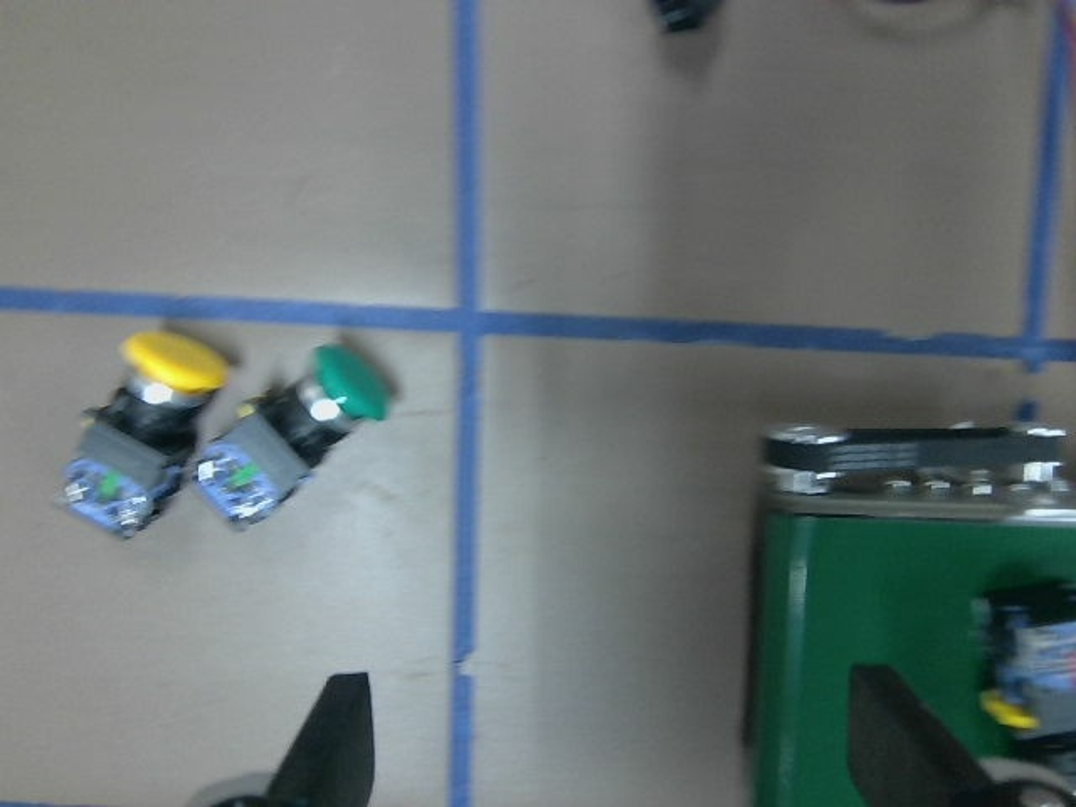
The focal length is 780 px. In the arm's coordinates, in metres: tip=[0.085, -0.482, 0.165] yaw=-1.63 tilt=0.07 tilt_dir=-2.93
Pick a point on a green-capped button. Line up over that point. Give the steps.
Green-capped button: at (348, 382)
Where the gripper would land: (562, 461)
Offset right in the image ≈ -0.088 m
Offset up in the image ≈ 0.039 m
Image right, in the arm's axes = (cos(yaw), sin(yaw)) = (cos(-1.63), sin(-1.63)) = (-0.059, -0.998)
Image up, in the arm's axes = (-sin(yaw), cos(yaw)) = (0.998, -0.059)
Move = offset right · image right + offset up · image up = -0.088 · (-0.059, -0.998) + 0.039 · (0.998, -0.059) = (0.044, 0.086) m
New position = tip + move = (0.085, -0.482) + (0.044, 0.086) = (0.129, -0.396) m
Distance to move = √(0.044² + 0.086²) = 0.097 m
Lined up already (within 0.02 m)? 0.097 ≥ 0.02, so no
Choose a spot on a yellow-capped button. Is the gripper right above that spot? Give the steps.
Yellow-capped button: at (174, 360)
Where the gripper would land: (562, 461)
Offset right in the image ≈ -0.162 m
Offset up in the image ≈ 0.048 m
Image right, in the arm's axes = (cos(yaw), sin(yaw)) = (cos(-1.63), sin(-1.63)) = (-0.059, -0.998)
Image up, in the arm's axes = (-sin(yaw), cos(yaw)) = (0.998, -0.059)
Move = offset right · image right + offset up · image up = -0.162 · (-0.059, -0.998) + 0.048 · (0.998, -0.059) = (0.057, 0.159) m
New position = tip + move = (0.085, -0.482) + (0.057, 0.159) = (0.142, -0.323) m
Distance to move = √(0.057² + 0.159²) = 0.169 m
Lined up (within 0.02 m)? 0.169 ≥ 0.02, so no
